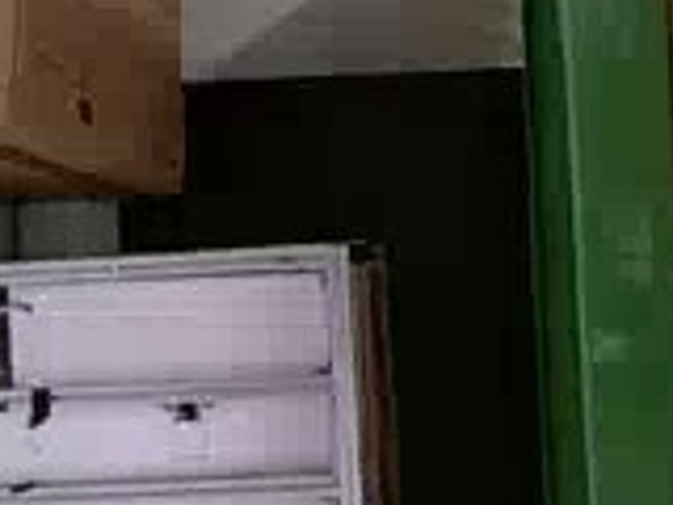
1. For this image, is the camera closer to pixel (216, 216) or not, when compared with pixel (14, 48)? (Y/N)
N
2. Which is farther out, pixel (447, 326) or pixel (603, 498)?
pixel (447, 326)
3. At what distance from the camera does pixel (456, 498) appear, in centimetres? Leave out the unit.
127
